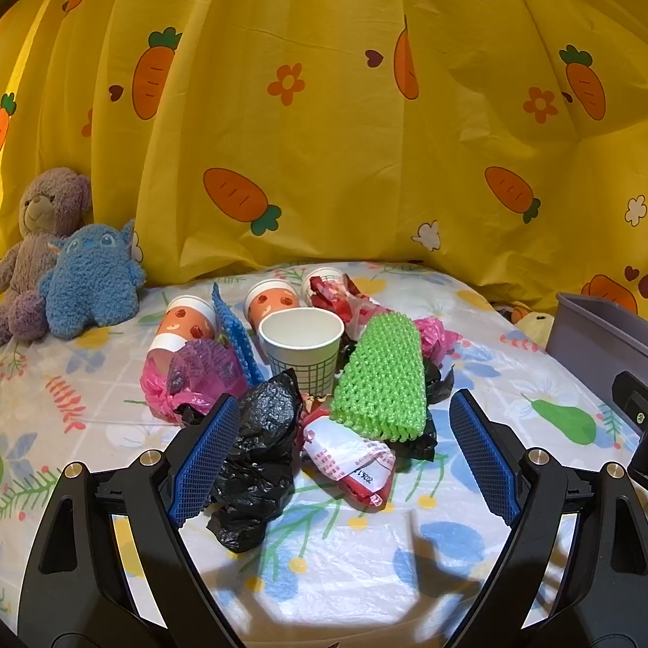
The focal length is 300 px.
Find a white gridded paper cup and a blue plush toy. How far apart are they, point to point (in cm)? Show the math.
White gridded paper cup: pixel (297, 338), depth ≈ 24.0 cm
Blue plush toy: pixel (94, 279), depth ≈ 33.8 cm
Gap across the image ≈ 34.3 cm
Depth gap = 33.8 - 24.0 = 9.8 cm
Straight-line distance = √(gap across the image² + depth gap²) = √(34.3² + 9.8²) = 35.7 cm
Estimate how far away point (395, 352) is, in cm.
22.7
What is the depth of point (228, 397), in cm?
10.4
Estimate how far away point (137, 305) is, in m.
0.397
